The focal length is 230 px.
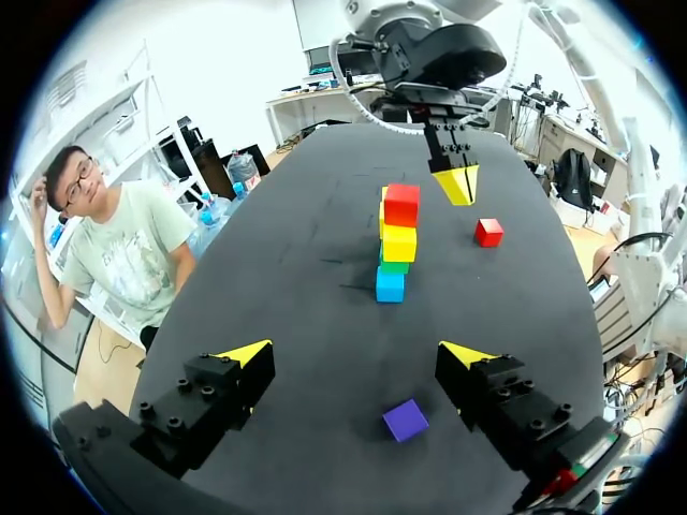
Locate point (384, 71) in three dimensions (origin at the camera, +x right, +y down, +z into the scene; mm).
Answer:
(30, -184, 159)

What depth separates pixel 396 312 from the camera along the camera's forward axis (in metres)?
0.25

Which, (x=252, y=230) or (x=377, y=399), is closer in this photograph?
(x=377, y=399)

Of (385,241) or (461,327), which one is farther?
(461,327)

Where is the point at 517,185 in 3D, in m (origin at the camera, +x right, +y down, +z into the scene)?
(0.369, -0.174, 0.388)

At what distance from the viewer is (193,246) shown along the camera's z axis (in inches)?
39.65

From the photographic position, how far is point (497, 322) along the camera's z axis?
220 mm

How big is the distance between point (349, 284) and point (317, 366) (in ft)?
0.36

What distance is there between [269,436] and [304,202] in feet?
1.26

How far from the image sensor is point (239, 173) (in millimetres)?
1748

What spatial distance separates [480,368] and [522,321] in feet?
0.72

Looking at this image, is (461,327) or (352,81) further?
(352,81)

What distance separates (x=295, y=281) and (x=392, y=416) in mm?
207

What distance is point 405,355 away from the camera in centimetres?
21.8

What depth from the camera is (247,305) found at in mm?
280

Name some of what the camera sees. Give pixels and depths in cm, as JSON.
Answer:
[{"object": "purple cube", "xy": [407, 420], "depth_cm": 15.4}]

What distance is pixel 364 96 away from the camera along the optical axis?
2383mm

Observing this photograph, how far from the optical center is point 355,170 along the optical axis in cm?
47.2
